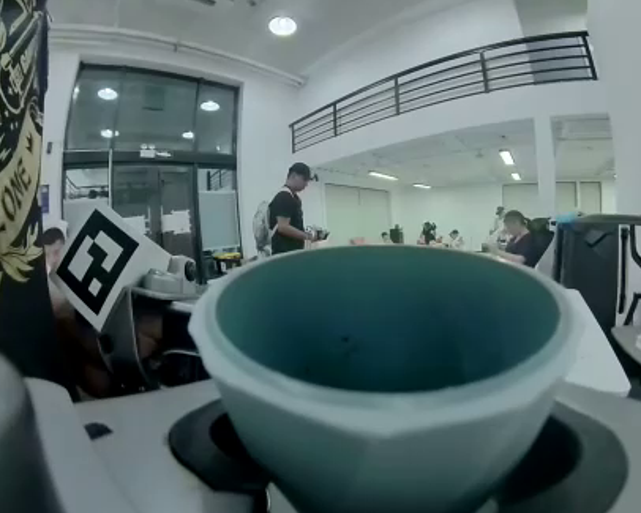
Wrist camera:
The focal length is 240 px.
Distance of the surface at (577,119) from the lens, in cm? 154.5 centimeters
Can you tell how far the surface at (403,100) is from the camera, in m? 3.487 meters
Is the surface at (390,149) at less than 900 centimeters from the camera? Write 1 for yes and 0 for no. 1
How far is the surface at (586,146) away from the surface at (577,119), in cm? 149.3 centimeters
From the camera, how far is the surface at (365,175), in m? 6.409 meters
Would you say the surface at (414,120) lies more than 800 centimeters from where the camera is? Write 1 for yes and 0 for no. 0
